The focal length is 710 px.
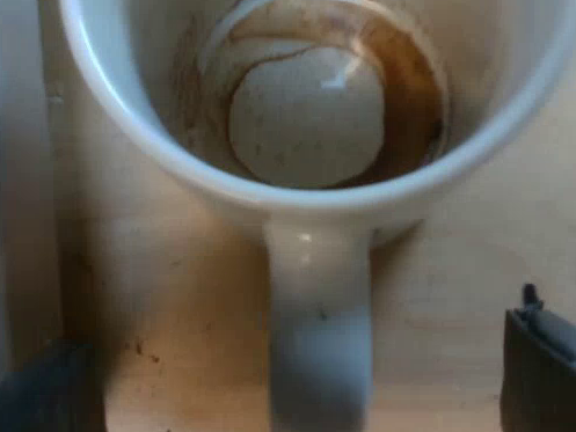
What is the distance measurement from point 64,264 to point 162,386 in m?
0.043

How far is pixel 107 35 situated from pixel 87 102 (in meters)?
0.092

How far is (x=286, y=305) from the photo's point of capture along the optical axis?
0.115 metres

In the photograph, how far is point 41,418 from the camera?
9.0 centimetres

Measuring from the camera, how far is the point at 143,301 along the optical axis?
0.638ft

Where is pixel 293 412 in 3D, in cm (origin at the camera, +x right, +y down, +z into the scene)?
(0.1, 3.2, 11.6)

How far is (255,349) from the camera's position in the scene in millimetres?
192

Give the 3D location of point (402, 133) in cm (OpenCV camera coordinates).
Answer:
(3.0, -2.2, 18.8)

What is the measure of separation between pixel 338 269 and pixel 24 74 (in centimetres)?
10.0

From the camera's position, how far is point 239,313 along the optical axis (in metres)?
0.194

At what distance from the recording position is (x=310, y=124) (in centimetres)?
19.2

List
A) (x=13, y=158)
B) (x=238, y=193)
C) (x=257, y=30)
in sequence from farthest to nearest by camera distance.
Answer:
(x=257, y=30) > (x=13, y=158) > (x=238, y=193)

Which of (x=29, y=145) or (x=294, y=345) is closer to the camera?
(x=294, y=345)

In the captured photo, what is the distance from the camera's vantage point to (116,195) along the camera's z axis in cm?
20.0

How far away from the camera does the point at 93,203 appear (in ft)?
0.654

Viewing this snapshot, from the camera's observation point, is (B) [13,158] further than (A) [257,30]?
No

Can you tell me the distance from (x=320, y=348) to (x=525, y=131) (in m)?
0.116

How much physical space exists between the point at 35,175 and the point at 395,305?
98 mm

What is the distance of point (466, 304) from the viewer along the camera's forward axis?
7.58 inches

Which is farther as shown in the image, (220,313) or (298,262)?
(220,313)

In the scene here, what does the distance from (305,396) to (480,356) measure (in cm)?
9.0

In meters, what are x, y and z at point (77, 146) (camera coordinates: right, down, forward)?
(-0.060, -0.020, 0.202)

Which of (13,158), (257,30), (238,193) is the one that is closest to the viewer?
(238,193)
